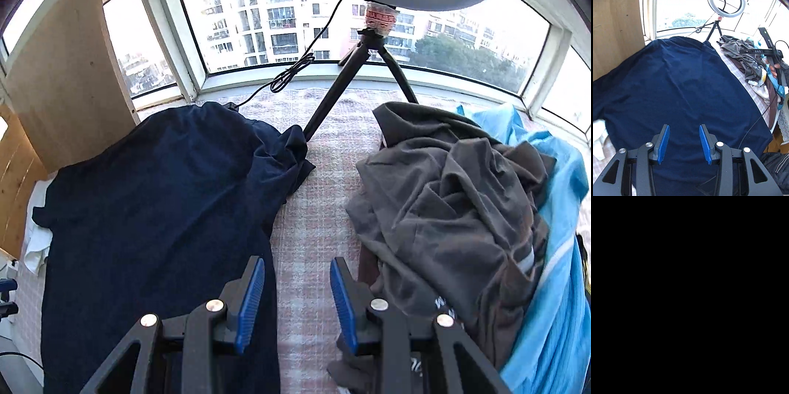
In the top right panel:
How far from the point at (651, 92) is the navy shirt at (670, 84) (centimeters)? 6.6
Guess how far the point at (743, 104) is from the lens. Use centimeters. 30.9
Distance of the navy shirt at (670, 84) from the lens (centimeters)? 28.0
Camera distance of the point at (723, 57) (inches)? 15.8
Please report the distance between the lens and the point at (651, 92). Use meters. 0.255
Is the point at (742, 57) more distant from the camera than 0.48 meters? no
